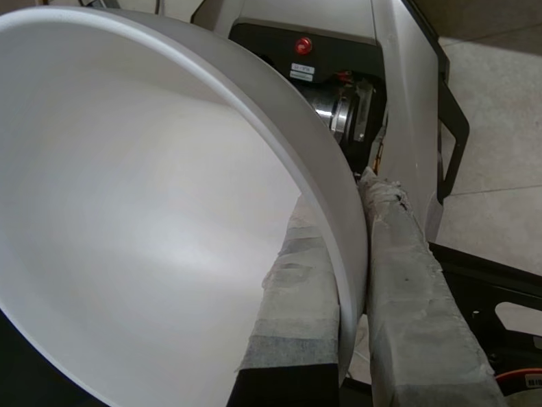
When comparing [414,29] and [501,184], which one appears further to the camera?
[501,184]

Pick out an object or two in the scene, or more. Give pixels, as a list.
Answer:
- dish (112, 208)

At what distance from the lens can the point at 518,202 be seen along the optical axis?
919mm

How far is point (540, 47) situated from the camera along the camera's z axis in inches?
31.09

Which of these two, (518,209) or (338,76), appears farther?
(518,209)

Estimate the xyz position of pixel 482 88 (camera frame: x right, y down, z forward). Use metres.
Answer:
(0.431, -0.233, 0.860)

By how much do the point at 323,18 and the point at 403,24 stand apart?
126mm

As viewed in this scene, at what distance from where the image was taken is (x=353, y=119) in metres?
0.795

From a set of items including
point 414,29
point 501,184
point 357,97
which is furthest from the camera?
point 501,184

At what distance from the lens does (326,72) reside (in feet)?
2.456

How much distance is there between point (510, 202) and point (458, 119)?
0.336 meters

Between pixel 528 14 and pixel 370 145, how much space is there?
0.380 m

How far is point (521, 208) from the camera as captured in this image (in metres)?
0.923

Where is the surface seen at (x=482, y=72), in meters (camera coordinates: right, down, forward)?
(0.423, -0.262, 0.848)

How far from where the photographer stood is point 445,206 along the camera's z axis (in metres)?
0.991

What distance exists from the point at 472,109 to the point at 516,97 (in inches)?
3.40

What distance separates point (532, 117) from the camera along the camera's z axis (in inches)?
33.22

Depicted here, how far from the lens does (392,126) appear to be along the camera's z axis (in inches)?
28.96
